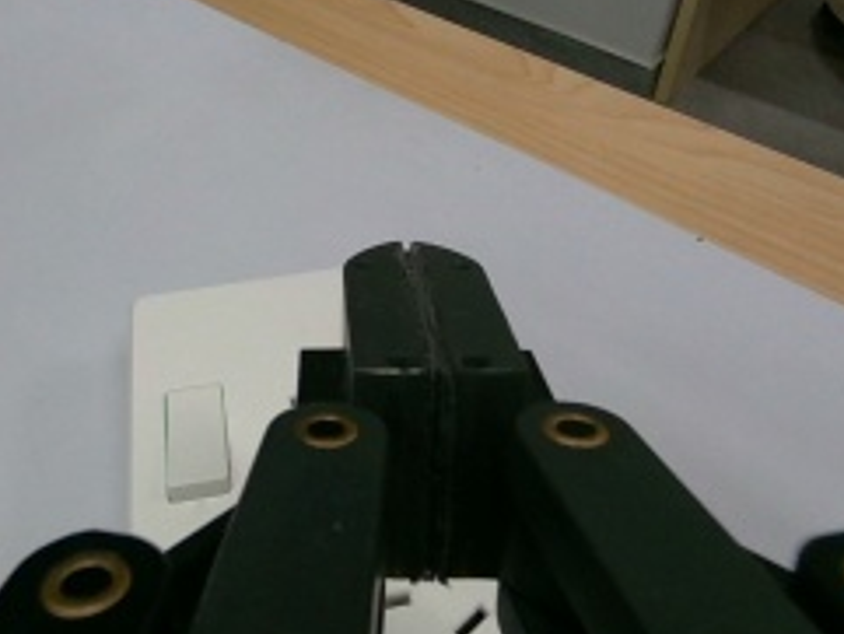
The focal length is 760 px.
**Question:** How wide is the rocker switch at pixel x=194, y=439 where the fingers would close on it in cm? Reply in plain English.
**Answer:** About 1.4 cm, judging by the image.

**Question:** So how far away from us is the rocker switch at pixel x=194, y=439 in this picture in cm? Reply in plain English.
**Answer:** Close to 17.4 cm.

